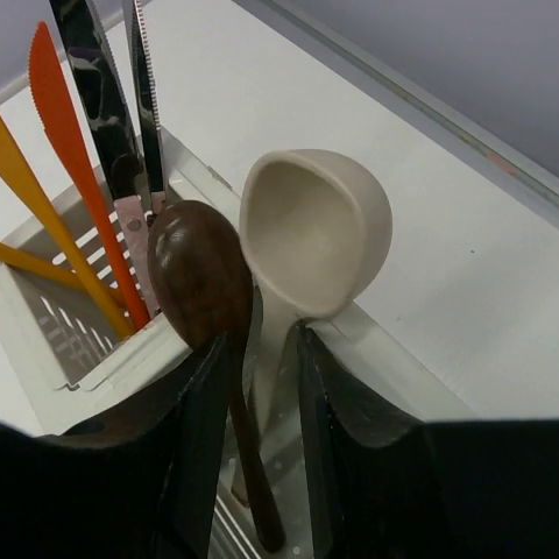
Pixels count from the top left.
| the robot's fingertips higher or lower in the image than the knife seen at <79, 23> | Lower |
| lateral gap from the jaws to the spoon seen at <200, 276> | Left 19 millimetres |
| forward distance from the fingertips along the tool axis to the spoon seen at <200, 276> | 11 millimetres |
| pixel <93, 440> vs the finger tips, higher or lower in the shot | Lower |
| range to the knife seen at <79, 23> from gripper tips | 131 millimetres |
